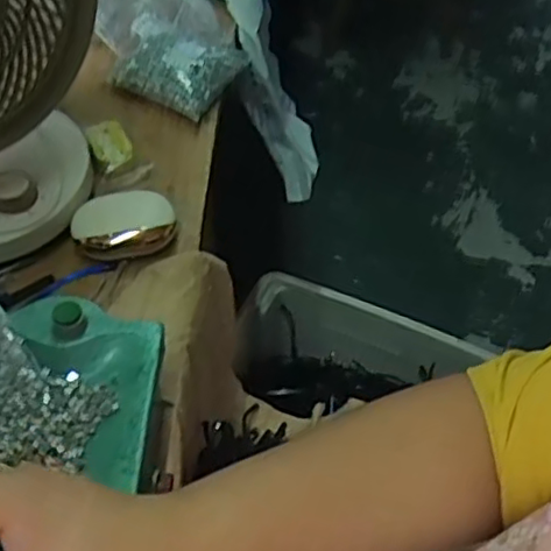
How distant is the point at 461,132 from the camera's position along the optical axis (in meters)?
1.994

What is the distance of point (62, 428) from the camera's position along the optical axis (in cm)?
47.1

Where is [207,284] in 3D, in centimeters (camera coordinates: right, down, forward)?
(-5.8, 0.8, 63.7)

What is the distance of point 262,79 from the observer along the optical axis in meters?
0.921

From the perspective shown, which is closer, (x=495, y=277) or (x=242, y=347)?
(x=242, y=347)

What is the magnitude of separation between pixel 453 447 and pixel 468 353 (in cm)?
76.8

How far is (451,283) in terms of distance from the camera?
163.7 centimetres

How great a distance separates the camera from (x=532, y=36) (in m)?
2.258

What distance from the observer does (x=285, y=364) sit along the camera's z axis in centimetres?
127.6

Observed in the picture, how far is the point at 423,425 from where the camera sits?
0.398 meters

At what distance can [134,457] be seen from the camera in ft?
1.489

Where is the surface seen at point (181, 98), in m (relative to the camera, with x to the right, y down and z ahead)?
(-0.094, -0.176, 0.733)

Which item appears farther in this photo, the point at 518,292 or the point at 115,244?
the point at 518,292

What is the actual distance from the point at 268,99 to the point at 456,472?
662 millimetres

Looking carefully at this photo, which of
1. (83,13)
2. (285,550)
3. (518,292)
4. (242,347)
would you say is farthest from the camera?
(518,292)

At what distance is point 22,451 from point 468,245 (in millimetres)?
1412

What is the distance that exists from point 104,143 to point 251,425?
36.3 cm

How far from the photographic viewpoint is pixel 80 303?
0.510 m

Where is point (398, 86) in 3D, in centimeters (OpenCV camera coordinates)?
(37.0, -56.5, 218.9)

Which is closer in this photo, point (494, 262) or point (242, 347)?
point (242, 347)

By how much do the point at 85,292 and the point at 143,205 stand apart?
0.093m

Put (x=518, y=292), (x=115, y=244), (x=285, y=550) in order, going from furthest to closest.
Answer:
1. (x=518, y=292)
2. (x=115, y=244)
3. (x=285, y=550)

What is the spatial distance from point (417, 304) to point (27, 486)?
141.2 cm
